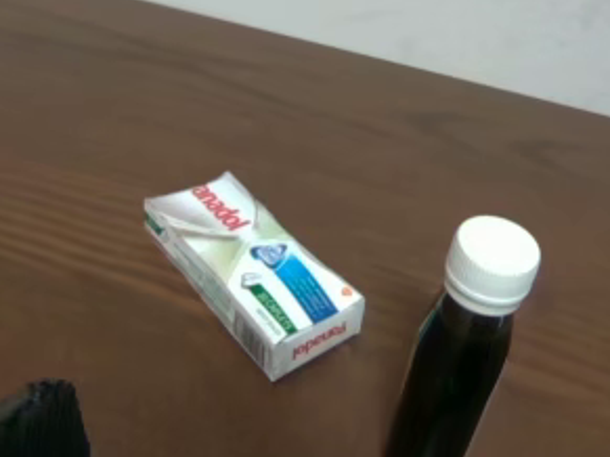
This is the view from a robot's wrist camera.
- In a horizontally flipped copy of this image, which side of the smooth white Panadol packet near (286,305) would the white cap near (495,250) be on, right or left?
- Left.
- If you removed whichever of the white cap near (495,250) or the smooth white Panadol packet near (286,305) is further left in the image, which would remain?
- The white cap.
